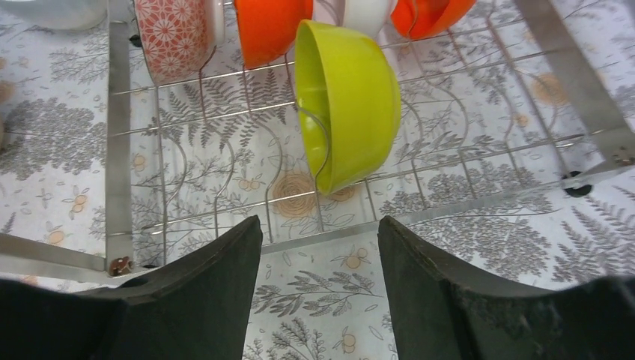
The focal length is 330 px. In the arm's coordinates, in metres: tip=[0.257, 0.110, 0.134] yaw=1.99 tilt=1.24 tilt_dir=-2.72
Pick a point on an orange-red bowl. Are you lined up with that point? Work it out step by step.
Orange-red bowl: at (269, 19)
Spot straight below the gripper: (324, 261)
Error right in the picture ~ -0.037 m
Error up in the picture ~ 0.161 m
Picture right, in the arm's axes = (cos(yaw), sin(yaw)) = (cos(1.99), sin(1.99)) = (-0.407, 0.913)
Picture up, in the arm's axes = (-sin(yaw), cos(yaw)) = (-0.913, -0.407)
Move = error right * picture right + error up * picture up = -0.037 * (-0.407, 0.913) + 0.161 * (-0.913, -0.407) = (-0.132, -0.099) m
Target = tip + move = (0.257, 0.110) + (-0.132, -0.099) = (0.125, 0.011) m
Distance to move = sqrt((-0.132)**2 + (-0.099)**2) = 0.165 m
Lined up (within 0.02 m)? 0.165 >= 0.02, so no
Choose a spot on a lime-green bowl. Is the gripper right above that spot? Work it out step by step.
Lime-green bowl: at (347, 86)
Spot straight below the gripper: (324, 261)
Error right in the picture ~ 0.015 m
Error up in the picture ~ 0.070 m
Picture right, in the arm's axes = (cos(yaw), sin(yaw)) = (cos(1.99), sin(1.99)) = (-0.407, 0.913)
Picture up, in the arm's axes = (-sin(yaw), cos(yaw)) = (-0.913, -0.407)
Move = error right * picture right + error up * picture up = 0.015 * (-0.407, 0.913) + 0.070 * (-0.913, -0.407) = (-0.070, -0.015) m
Target = tip + move = (0.257, 0.110) + (-0.070, -0.015) = (0.187, 0.095) m
Distance to move = sqrt((-0.070)**2 + (-0.015)**2) = 0.072 m
Lined up (within 0.02 m)? 0.072 >= 0.02, so no
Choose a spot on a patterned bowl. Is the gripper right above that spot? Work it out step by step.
Patterned bowl: at (181, 24)
Spot straight below the gripper: (324, 261)
Error right in the picture ~ -0.096 m
Error up in the picture ~ 0.147 m
Picture right, in the arm's axes = (cos(yaw), sin(yaw)) = (cos(1.99), sin(1.99)) = (-0.407, 0.913)
Picture up, in the arm's axes = (-sin(yaw), cos(yaw)) = (-0.913, -0.407)
Move = error right * picture right + error up * picture up = -0.096 * (-0.407, 0.913) + 0.147 * (-0.913, -0.407) = (-0.095, -0.147) m
Target = tip + move = (0.257, 0.110) + (-0.095, -0.147) = (0.162, -0.037) m
Distance to move = sqrt((-0.095)**2 + (-0.147)**2) = 0.175 m
Lined up (within 0.02 m)? 0.175 >= 0.02, so no
